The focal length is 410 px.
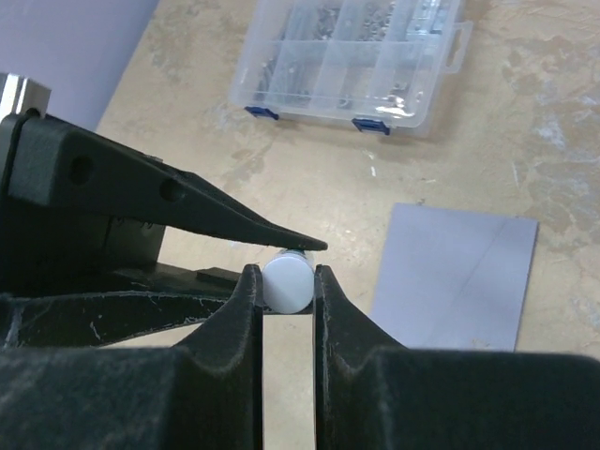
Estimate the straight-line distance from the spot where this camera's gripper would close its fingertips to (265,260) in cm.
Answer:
26.2

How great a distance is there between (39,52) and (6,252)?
1.826 ft

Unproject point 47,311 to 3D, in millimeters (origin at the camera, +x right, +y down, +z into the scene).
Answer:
(-69, 24, 109)

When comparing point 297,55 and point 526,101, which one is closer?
point 526,101

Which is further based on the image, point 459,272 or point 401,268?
point 401,268

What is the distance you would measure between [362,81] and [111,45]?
43.8 cm

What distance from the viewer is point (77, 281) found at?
0.132 metres

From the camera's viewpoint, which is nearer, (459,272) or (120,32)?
(459,272)

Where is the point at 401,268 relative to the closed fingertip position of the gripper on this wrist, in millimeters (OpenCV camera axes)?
(88, 8, 192)

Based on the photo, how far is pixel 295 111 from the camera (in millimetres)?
376

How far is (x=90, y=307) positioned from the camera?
12.0 cm

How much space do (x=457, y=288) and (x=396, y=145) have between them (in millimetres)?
134

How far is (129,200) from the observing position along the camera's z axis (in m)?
0.124

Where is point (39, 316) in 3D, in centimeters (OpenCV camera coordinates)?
(-7.0, 2.4, 10.7)

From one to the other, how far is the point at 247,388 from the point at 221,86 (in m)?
0.459

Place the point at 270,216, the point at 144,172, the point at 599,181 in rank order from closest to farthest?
the point at 144,172 < the point at 599,181 < the point at 270,216

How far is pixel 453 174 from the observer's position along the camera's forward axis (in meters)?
0.334

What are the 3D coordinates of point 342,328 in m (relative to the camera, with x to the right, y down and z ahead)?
(0.010, 0.025, 0.096)

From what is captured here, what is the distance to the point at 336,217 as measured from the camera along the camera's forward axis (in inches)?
14.91

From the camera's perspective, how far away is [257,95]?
15.65 inches

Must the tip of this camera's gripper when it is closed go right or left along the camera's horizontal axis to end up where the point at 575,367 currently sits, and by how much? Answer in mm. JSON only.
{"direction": "right", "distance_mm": 26}

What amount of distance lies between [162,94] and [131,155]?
1.502 feet

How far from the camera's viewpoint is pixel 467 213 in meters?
0.322

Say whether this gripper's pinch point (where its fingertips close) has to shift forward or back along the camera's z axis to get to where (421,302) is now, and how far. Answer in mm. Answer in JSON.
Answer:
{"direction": "forward", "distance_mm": 179}

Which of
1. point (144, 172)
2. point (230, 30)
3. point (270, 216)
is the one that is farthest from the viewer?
point (230, 30)

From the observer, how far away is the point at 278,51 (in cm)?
39.8
